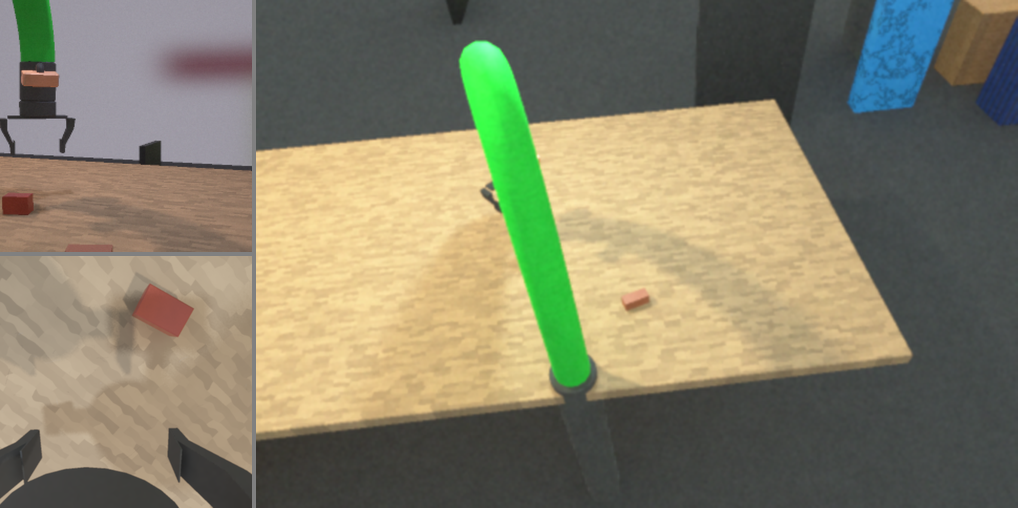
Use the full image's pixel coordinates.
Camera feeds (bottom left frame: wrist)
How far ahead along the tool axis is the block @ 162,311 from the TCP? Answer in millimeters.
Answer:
56 mm from the fingertips.
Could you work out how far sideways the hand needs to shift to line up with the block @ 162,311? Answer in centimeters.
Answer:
4.9 cm right, more or less.
